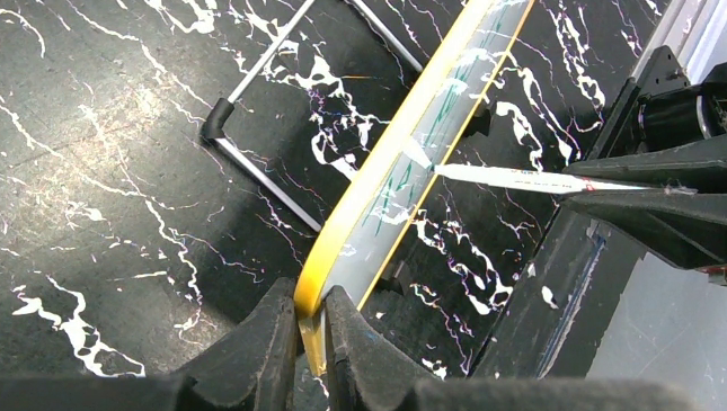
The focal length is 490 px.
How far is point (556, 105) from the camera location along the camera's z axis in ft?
1.547

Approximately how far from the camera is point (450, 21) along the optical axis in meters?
0.407

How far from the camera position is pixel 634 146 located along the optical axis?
20.18 inches

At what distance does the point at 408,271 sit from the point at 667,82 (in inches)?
15.15

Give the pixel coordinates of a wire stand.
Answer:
(277, 41)

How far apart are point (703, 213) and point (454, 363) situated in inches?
8.15

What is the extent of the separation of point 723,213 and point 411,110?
0.180 meters

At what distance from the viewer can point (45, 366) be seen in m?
0.231

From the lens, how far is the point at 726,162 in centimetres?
23.5

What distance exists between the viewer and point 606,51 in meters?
0.522

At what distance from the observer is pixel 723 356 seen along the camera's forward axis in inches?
23.77

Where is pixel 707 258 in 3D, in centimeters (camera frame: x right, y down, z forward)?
(17.4, 2.7, 26.1)

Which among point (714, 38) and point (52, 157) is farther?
point (714, 38)

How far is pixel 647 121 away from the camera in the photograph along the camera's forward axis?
1.660 ft

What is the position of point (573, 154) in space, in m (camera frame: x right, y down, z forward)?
(0.195, -0.047, 0.479)

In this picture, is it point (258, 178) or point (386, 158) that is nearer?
point (386, 158)

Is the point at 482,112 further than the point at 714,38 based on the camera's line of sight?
No

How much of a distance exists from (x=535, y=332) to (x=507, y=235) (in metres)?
0.090
